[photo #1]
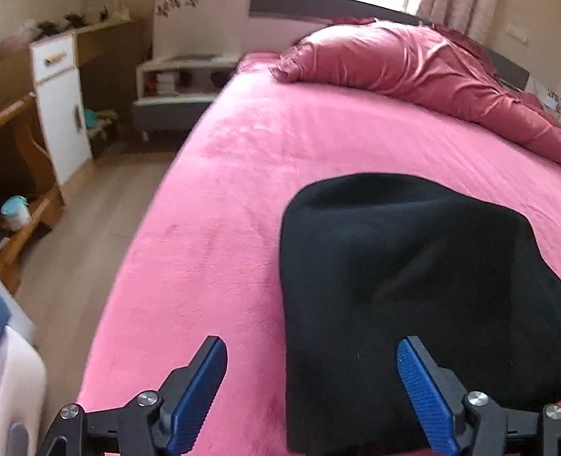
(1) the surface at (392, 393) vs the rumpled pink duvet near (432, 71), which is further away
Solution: The rumpled pink duvet near (432, 71)
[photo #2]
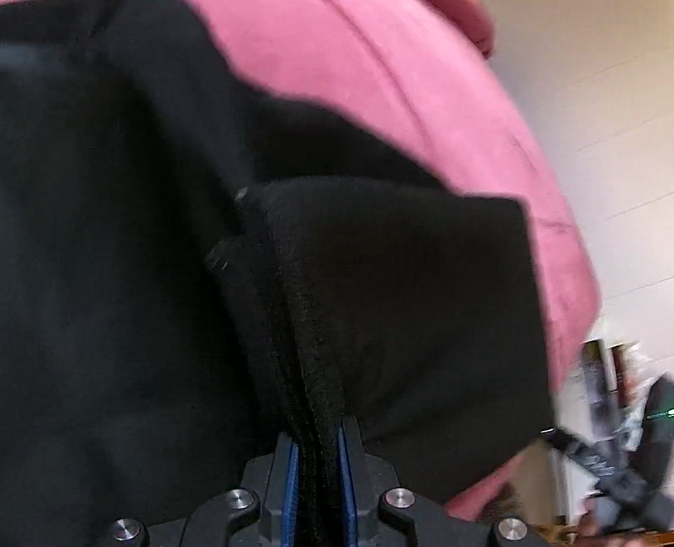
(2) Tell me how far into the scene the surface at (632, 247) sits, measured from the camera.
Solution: 162.0 centimetres
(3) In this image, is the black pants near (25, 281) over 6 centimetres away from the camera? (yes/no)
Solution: Yes
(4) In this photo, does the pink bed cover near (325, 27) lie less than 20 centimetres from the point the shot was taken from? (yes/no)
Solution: No
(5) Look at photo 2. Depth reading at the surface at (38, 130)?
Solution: 9.2 centimetres
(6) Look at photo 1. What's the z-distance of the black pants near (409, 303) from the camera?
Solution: 19.5 centimetres
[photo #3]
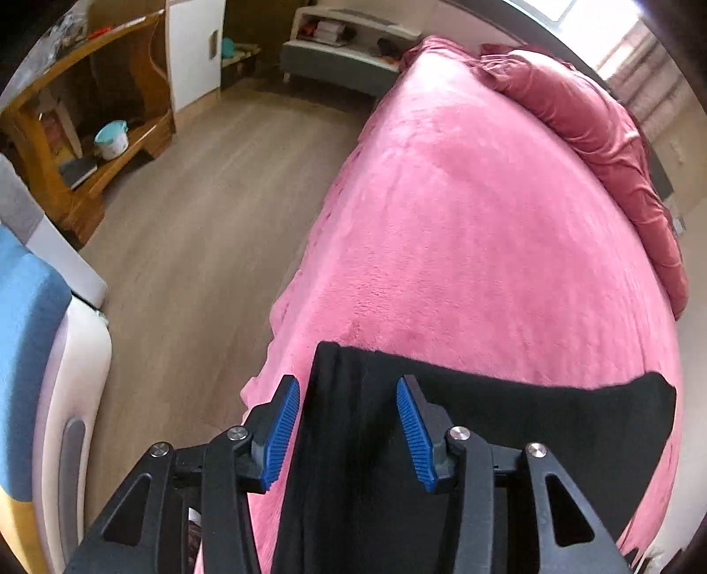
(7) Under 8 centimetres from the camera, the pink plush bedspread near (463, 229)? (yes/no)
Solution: No
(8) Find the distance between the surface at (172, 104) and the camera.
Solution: 56.1 centimetres
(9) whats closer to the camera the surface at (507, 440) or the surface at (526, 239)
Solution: The surface at (507, 440)
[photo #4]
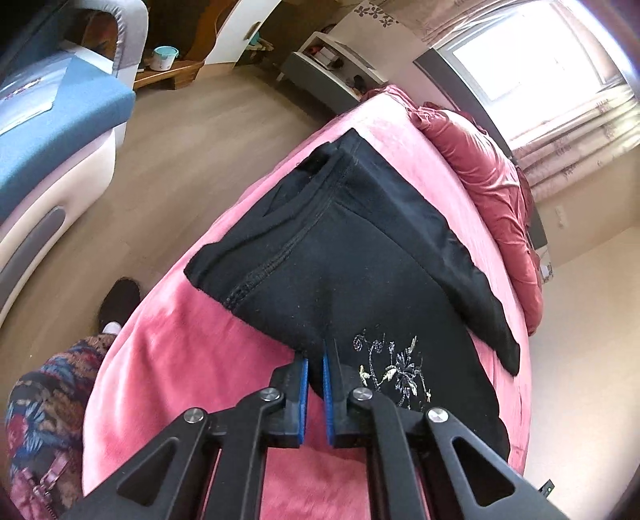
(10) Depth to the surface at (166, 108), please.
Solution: 64.1 centimetres
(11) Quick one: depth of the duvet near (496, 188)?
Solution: 84.8 centimetres
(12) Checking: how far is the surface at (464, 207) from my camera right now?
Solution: 68.9 centimetres
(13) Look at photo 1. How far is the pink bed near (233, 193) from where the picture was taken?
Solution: 34.7 centimetres
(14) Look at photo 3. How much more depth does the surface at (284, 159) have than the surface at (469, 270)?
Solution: 58.7 centimetres
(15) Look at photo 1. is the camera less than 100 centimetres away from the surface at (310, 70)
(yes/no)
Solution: Yes
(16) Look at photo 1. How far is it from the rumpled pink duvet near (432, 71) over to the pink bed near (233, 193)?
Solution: 89.9 centimetres
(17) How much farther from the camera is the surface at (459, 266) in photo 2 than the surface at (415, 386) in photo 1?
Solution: 9.3 centimetres
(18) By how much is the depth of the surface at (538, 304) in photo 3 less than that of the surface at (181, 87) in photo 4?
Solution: 53.9 centimetres
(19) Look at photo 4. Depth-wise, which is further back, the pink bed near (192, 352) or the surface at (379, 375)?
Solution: The surface at (379, 375)
